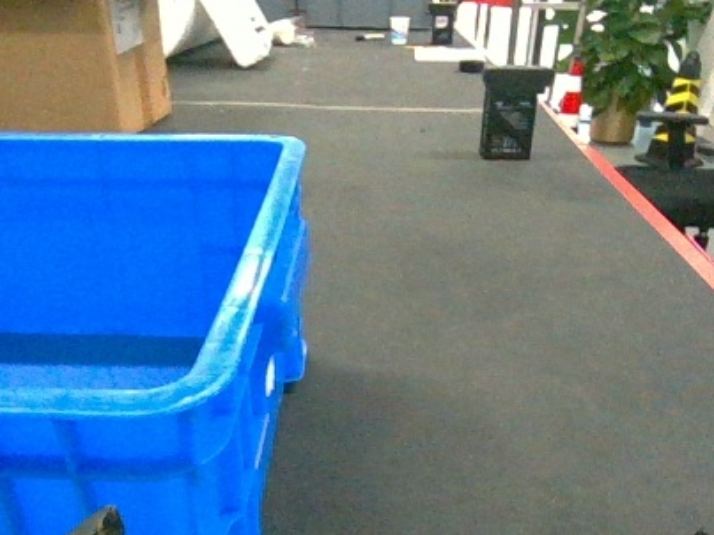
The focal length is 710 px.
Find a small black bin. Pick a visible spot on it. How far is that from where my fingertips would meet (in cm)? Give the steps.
Where the fingertips would meet: pixel (407, 529), depth: about 10.1 cm
Small black bin: pixel (511, 112), depth: about 107.4 cm
Forward = object depth - fingertip depth = 107.4 - 10.1 = 97.3 cm
Right of the fingertips: about 24.4 cm
Down from the fingertips: about -41.1 cm
Straight-line distance = sqrt(forward^2 + right^2 + down^2) = sqrt(97.3^2 + 24.4^2 + (-41.1)^2) = 108.4 cm
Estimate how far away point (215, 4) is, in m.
1.81
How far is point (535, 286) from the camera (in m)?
0.70
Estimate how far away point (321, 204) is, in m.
0.91
